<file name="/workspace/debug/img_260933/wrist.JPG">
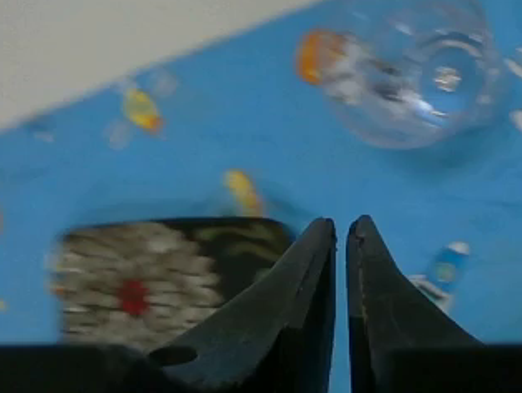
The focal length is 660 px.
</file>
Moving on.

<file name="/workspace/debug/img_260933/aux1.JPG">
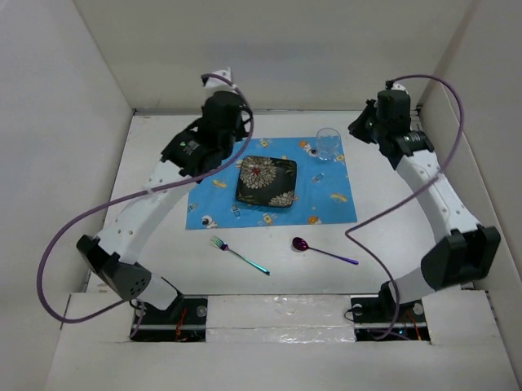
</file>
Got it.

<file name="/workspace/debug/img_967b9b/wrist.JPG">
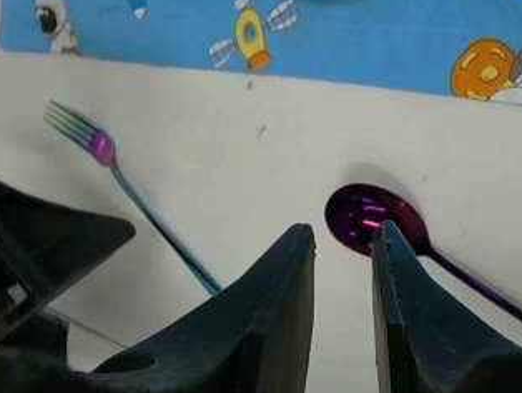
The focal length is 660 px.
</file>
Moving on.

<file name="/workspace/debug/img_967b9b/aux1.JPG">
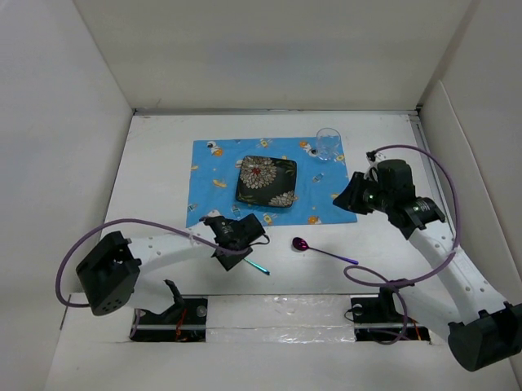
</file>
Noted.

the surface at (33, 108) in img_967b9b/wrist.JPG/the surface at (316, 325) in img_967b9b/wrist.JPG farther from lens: surface at (33, 108) in img_967b9b/wrist.JPG
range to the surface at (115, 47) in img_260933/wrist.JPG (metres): 0.50
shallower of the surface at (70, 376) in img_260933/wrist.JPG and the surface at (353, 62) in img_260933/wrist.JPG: surface at (70, 376) in img_260933/wrist.JPG
